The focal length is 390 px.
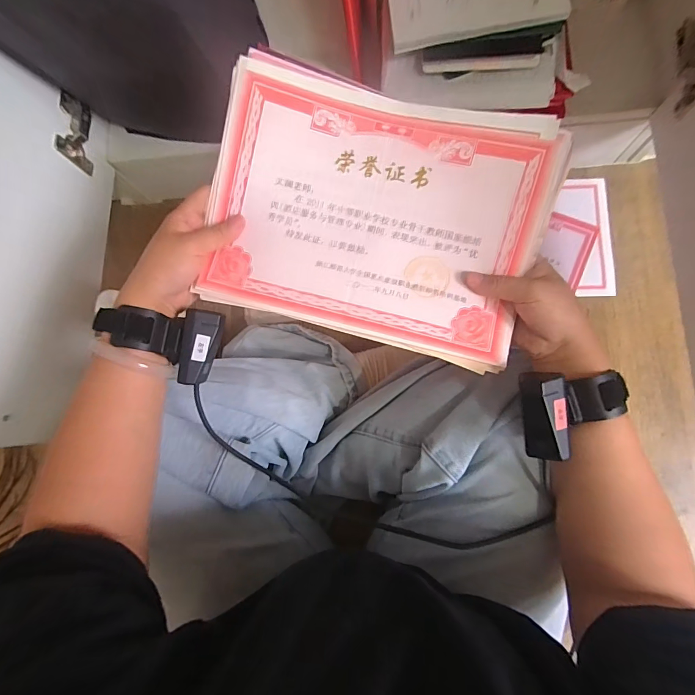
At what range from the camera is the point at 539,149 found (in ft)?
1.07

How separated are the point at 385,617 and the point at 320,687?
0.05m

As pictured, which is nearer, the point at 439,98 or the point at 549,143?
the point at 549,143

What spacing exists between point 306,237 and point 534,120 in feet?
0.71

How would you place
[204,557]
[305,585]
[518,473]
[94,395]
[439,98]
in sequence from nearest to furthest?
1. [305,585]
2. [94,395]
3. [518,473]
4. [204,557]
5. [439,98]

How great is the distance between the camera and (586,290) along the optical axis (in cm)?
58.4

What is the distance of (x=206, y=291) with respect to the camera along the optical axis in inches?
14.15

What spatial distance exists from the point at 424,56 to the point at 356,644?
0.57 m

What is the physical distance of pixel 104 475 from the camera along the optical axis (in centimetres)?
30.3

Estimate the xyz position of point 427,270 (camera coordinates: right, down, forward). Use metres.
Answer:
(0.073, -0.070, 0.351)

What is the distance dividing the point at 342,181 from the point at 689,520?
620 millimetres

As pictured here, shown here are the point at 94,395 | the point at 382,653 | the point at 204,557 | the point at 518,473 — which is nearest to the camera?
the point at 382,653

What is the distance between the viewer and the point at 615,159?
1.962ft

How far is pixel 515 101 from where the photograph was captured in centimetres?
46.7

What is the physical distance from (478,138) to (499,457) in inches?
11.26

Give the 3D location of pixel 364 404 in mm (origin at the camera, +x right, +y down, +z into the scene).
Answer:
(21, 69, 464)

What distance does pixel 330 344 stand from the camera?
0.53 meters

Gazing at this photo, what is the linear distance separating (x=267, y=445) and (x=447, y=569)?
22.7cm

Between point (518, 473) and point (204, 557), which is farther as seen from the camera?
point (204, 557)

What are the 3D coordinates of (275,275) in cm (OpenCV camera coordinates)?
(-6.6, -6.6, 35.5)

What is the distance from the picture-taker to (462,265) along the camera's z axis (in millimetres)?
349

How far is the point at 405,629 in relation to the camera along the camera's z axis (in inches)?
9.19

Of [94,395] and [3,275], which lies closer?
[94,395]
